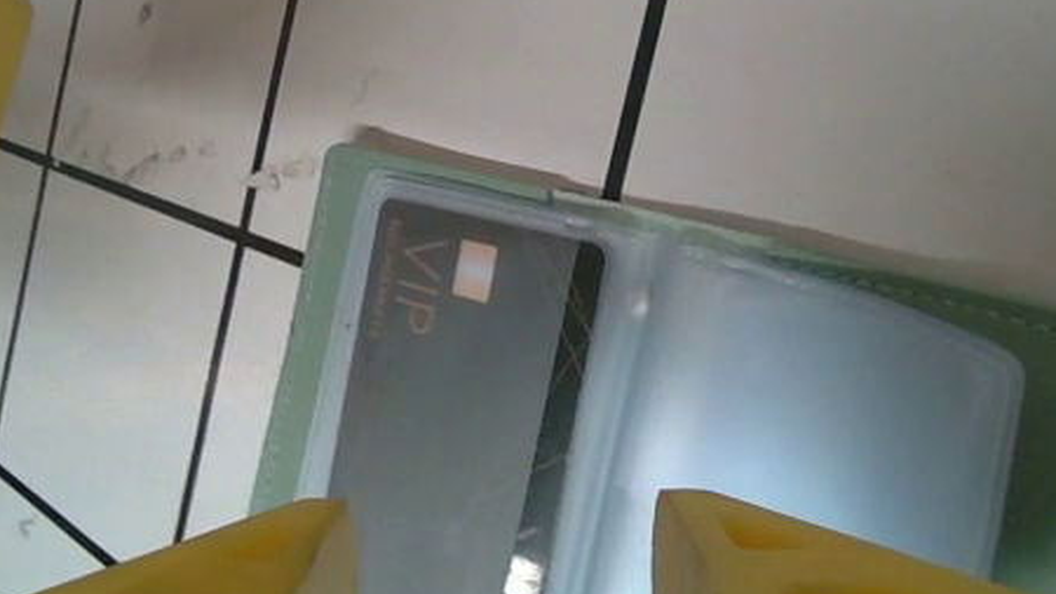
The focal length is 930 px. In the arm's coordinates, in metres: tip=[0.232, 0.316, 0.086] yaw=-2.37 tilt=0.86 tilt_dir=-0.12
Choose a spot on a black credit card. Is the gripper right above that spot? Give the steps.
Black credit card: pixel (477, 308)
Where the gripper would land: (760, 471)
Gap right in the image ~ -0.054 m
Gap up in the image ~ 0.029 m
Image right, in the arm's axes = (cos(yaw), sin(yaw)) = (cos(-2.37), sin(-2.37)) = (-0.717, -0.697)
Image up, in the arm's axes = (-sin(yaw), cos(yaw)) = (0.697, -0.717)
Move = gap right * image right + gap up * image up = -0.054 * (-0.717, -0.697) + 0.029 * (0.697, -0.717) = (0.059, 0.017) m
Target = tip + move = (0.232, 0.316) + (0.059, 0.017) = (0.291, 0.333) m
Distance to move = sqrt(0.059**2 + 0.017**2) = 0.061 m
Lined up (within 0.02 m)? 0.061 >= 0.02, so no
